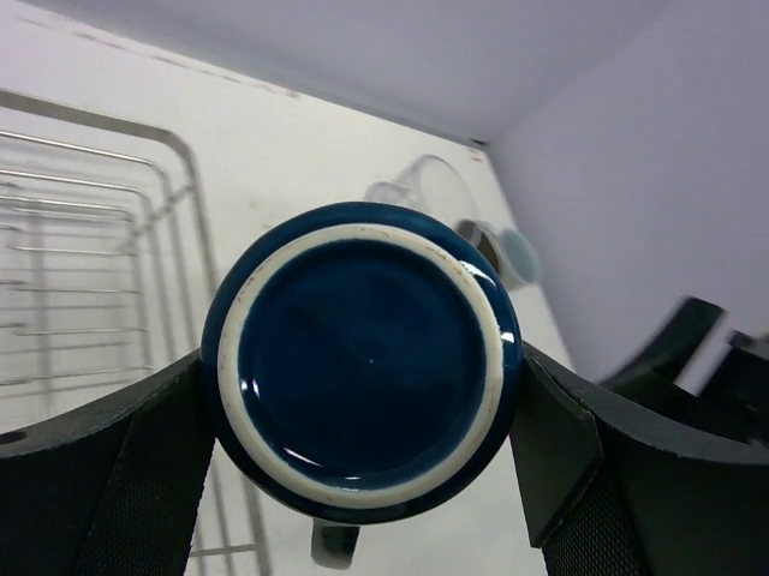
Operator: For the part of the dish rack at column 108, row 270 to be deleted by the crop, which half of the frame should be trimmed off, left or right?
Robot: Left
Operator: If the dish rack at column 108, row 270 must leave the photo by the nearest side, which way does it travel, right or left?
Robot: Left
